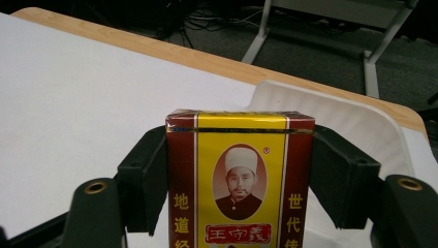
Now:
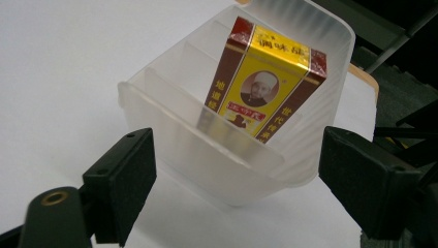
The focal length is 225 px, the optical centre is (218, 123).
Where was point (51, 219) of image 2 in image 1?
on the gripper
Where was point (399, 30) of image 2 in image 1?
[397, 4]
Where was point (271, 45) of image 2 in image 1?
moved
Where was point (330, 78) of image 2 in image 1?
hidden
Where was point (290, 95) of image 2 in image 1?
moved
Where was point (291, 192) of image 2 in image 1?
out of view
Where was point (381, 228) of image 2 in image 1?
on the gripper
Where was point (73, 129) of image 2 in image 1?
out of view
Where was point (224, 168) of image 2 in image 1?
out of view
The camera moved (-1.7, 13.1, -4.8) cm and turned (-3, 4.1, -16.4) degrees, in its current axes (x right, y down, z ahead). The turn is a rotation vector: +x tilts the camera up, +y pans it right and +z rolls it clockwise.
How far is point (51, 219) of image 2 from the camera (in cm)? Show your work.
Match in image 1: it moves with the camera, so can't triangulate
Depth by eye ≈ 5.0 cm
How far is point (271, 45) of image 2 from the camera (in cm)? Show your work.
Match in image 1: it moved, so can't triangulate
Depth by eye ≈ 12.6 cm
